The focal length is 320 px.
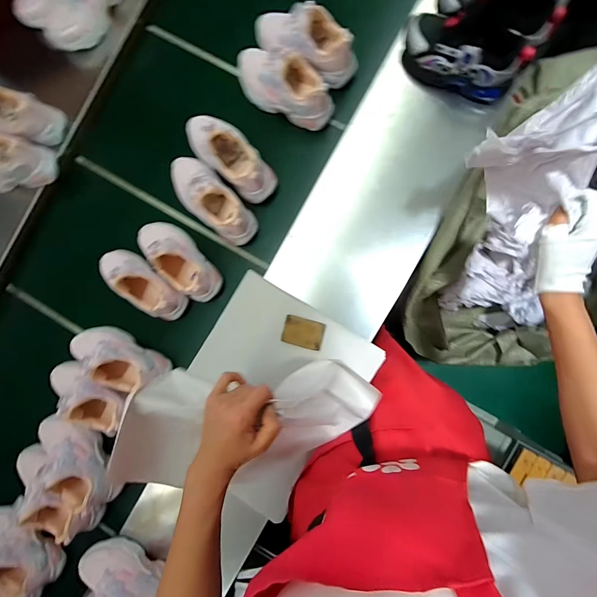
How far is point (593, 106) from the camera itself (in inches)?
12.88

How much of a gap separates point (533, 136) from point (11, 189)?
915 millimetres

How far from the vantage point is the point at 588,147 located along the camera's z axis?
326 millimetres

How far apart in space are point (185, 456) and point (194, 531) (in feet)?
0.299

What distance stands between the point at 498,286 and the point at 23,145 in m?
0.993

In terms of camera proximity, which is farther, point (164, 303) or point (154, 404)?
point (164, 303)

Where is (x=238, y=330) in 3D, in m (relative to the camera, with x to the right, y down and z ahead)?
(-0.110, 0.064, 0.599)

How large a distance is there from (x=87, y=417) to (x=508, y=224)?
0.774 meters

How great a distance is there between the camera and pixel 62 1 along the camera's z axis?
0.639m

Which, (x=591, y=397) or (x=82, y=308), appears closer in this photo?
(x=591, y=397)

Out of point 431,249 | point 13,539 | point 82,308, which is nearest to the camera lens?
point 431,249

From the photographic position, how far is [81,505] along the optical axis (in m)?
0.571

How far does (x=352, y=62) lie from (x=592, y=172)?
467mm

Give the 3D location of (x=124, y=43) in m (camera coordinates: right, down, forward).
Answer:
(-0.351, -0.513, 0.701)

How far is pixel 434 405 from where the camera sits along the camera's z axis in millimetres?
441

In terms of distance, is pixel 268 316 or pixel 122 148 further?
pixel 122 148

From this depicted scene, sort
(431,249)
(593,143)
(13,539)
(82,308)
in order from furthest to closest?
(82,308) → (13,539) → (431,249) → (593,143)

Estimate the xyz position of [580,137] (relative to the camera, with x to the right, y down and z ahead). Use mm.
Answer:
(306, -172, 334)

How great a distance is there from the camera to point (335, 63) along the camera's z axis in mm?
594

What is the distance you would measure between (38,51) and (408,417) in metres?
1.164

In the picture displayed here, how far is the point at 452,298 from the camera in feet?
2.224

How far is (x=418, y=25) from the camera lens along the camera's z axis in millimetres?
557

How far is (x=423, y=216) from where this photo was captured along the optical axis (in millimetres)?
582
